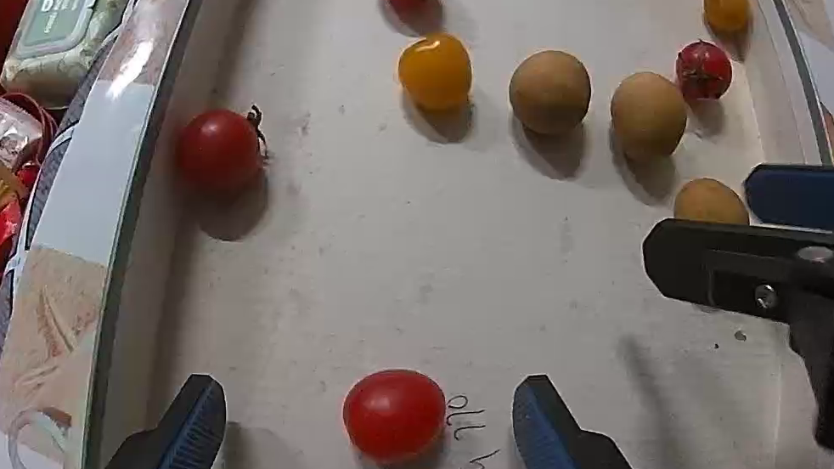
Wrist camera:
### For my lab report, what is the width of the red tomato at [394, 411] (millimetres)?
23mm.

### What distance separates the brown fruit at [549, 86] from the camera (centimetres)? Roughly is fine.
13cm.

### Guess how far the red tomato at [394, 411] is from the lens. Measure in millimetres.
112mm.

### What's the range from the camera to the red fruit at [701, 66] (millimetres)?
145mm.

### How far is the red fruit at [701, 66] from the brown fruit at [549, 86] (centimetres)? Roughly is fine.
7cm.

